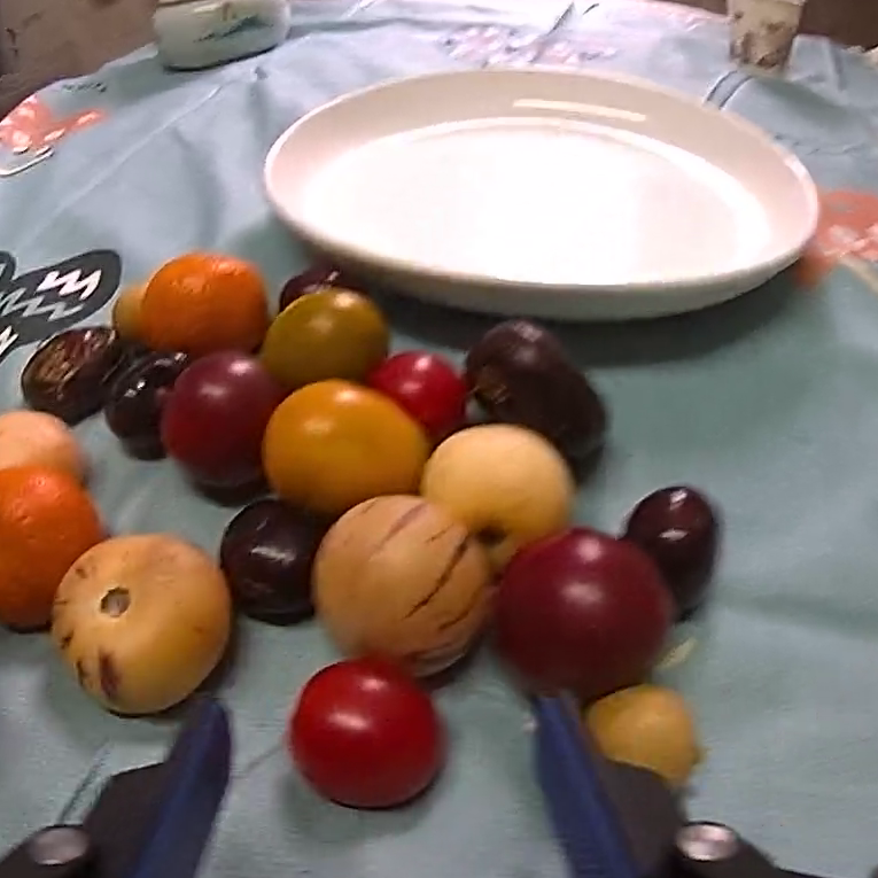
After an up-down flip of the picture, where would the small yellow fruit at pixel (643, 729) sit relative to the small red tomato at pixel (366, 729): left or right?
Right.
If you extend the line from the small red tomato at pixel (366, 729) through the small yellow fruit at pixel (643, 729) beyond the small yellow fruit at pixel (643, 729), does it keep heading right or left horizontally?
Right.
